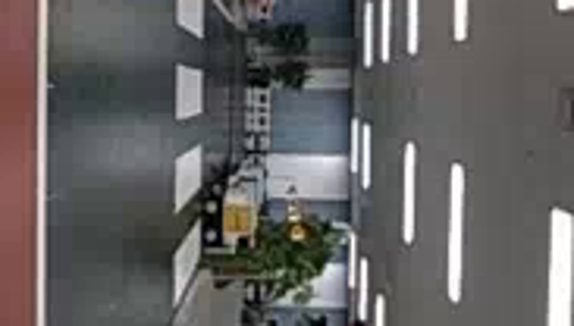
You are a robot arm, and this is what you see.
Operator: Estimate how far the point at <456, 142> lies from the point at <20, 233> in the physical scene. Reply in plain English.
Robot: Around 4.70 m, point to point.
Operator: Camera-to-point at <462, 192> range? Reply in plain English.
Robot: Somewhere near 6.42 m.
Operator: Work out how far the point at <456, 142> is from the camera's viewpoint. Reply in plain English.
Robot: Close to 6.68 m.
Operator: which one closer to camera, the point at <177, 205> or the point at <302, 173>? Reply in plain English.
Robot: The point at <177, 205> is in front.
